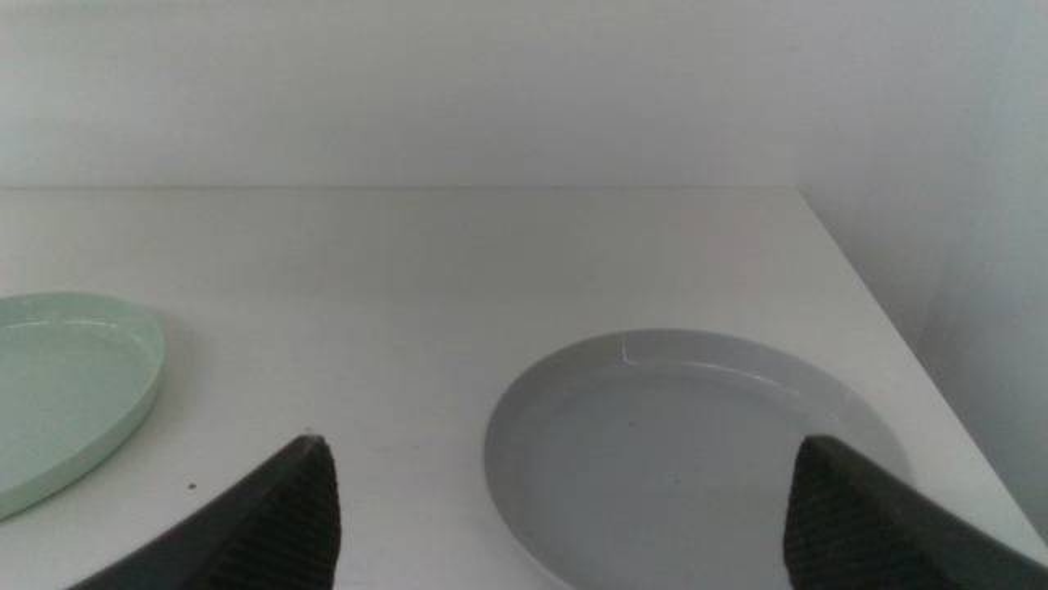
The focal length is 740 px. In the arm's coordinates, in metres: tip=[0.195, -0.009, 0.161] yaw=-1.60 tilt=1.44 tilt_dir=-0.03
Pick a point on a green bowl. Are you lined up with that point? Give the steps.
Green bowl: at (67, 385)
Where the gripper would land if lowered straight down: below the image
Offset right in the image ≈ -0.248 m
Offset up in the image ≈ 0.233 m
Image right, in the arm's axes = (cos(yaw), sin(yaw)) = (cos(-1.60), sin(-1.60)) = (-0.029, -1.000)
Image up, in the arm's axes = (-sin(yaw), cos(yaw)) = (1.000, -0.029)
Move = offset right × image right + offset up × image up = -0.248 × (-0.029, -1.000) + 0.233 × (1.000, -0.029) = (0.240, 0.241) m
Target = tip + move = (0.195, -0.009) + (0.240, 0.241) = (0.435, 0.232) m
Length of the move = √(0.240² + 0.241²) = 0.340 m
Lined up (within 0.02 m)? 0.340 ≥ 0.02, so no
